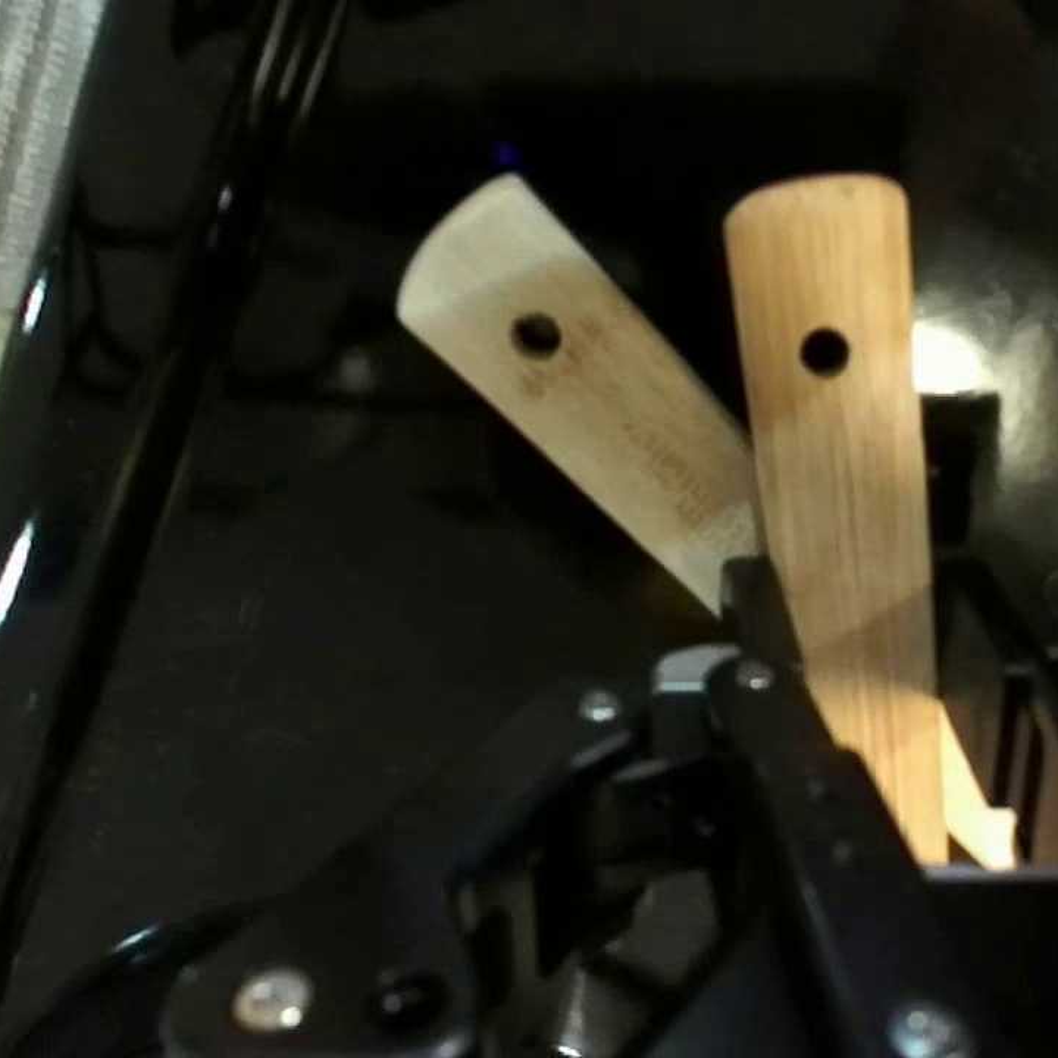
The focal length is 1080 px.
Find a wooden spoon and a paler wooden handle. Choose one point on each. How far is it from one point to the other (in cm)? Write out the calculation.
Wooden spoon: pixel (830, 265), depth: about 14.8 cm
Paler wooden handle: pixel (591, 397), depth: about 16.1 cm
Gap in the image plane: about 3.8 cm
Depth gap = 16.1 - 14.8 = 1.3 cm
Straight-line distance = sqrt(gap in the image plane^2 + depth gap^2) = sqrt(3.8^2 + 1.3^2) = 4.0 cm
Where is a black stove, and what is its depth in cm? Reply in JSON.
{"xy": [429, 588], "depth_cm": 18.5}
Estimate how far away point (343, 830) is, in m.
0.199
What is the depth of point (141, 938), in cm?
20.4
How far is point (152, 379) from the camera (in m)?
0.168
